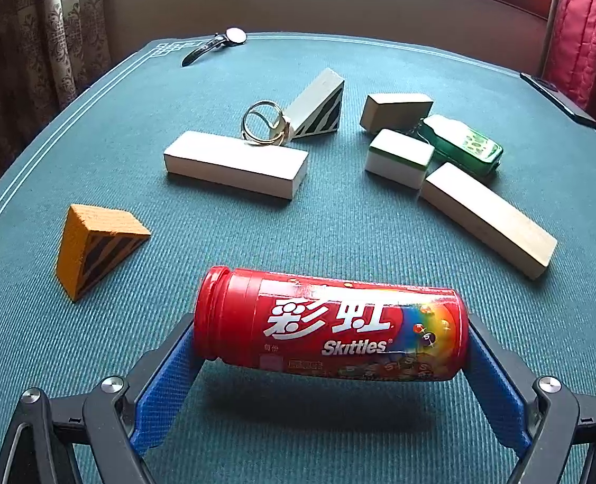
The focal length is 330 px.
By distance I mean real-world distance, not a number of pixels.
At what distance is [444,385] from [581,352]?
9.1 cm

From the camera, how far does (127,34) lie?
0.58 m

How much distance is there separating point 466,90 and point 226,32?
1.114 ft

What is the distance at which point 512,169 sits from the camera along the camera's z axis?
0.718ft

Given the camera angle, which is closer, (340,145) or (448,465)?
(448,465)

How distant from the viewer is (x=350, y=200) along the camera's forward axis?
188 mm

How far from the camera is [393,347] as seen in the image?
9.4cm

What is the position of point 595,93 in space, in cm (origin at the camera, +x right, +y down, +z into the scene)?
(52.6, -26.1, 35.1)

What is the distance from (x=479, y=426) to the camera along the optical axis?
10.3 centimetres

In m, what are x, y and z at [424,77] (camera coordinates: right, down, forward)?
(0.151, -0.198, 0.336)

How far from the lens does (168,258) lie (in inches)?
6.23

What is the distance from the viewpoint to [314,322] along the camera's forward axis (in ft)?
0.32

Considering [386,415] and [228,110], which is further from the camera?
[228,110]

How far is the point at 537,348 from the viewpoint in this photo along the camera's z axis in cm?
12.3

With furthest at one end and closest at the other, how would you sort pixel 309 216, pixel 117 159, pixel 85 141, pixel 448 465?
pixel 85 141 → pixel 117 159 → pixel 309 216 → pixel 448 465

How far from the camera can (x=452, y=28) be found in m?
0.53

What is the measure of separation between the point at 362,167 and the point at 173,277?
13.6 cm

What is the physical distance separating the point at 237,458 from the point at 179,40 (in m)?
0.57

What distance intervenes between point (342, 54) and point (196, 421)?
422mm

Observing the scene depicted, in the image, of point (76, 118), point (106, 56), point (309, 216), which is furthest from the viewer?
point (106, 56)

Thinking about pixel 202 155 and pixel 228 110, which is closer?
pixel 202 155

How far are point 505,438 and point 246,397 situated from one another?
9.2 centimetres

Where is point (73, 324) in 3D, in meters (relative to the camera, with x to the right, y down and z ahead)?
(-0.112, 0.042, 0.130)
